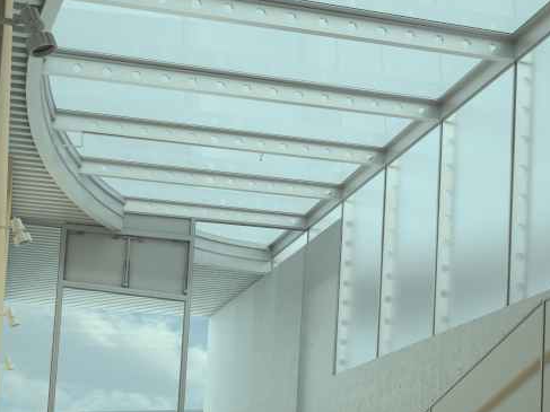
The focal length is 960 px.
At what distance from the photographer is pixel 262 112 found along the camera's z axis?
12186 mm

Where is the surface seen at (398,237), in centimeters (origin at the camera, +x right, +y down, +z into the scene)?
(158, 41, 1249)

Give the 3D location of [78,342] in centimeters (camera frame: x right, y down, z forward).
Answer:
(-303, 209, 1487)

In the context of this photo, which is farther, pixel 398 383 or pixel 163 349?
pixel 163 349

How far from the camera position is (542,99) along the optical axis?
949 cm

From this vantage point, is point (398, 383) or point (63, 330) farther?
point (63, 330)

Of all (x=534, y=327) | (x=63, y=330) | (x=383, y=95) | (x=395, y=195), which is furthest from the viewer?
(x=63, y=330)

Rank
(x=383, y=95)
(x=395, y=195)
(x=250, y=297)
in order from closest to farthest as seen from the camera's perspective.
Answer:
(x=383, y=95) < (x=395, y=195) < (x=250, y=297)

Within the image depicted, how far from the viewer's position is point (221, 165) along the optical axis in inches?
556

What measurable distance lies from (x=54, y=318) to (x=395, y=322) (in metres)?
5.64

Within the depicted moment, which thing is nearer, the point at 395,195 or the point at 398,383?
the point at 398,383

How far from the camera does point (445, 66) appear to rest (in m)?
10.9

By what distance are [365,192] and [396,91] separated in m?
2.68

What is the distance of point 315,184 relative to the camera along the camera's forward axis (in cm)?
1484

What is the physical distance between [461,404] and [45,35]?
3.83 meters

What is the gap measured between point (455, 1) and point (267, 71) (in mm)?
2379

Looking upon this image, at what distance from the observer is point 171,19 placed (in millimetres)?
9962

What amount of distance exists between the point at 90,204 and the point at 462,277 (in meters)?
6.16

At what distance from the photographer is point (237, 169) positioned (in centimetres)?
1431

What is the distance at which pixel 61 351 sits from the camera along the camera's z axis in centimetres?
1476

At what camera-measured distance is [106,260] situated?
50.6ft

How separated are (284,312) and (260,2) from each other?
7327 millimetres

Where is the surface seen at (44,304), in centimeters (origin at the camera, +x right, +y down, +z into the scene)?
(-352, 150, 1491)
